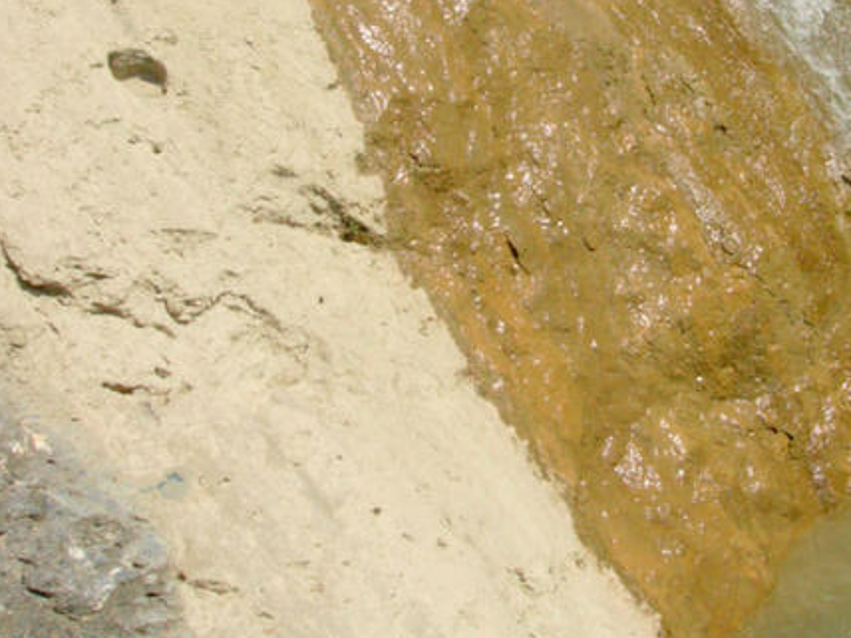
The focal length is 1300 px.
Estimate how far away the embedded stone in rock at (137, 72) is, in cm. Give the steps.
Edges: (106, 59), (168, 75)
Actual span ≈ 17.8 cm
Span in the image = √((168 - 106)² + (75 - 59)²) = 64 px
Distance = focal length · actual span / span in the image = 1300 · 17.8 / 64 = 361.6 cm
